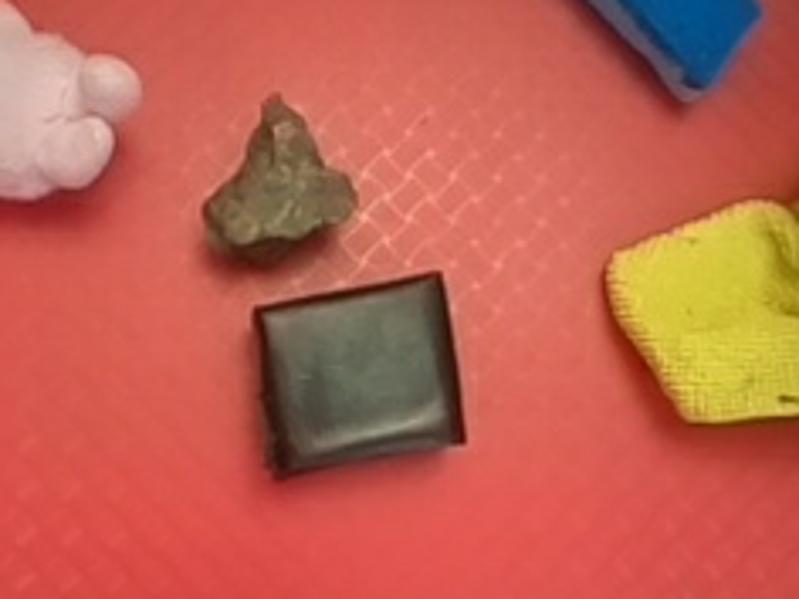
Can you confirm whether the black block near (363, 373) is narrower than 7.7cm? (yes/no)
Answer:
yes
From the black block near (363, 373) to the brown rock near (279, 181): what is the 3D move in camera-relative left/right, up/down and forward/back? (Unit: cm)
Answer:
left: 2.0cm, then up: 4.7cm, then forward: 1.0cm
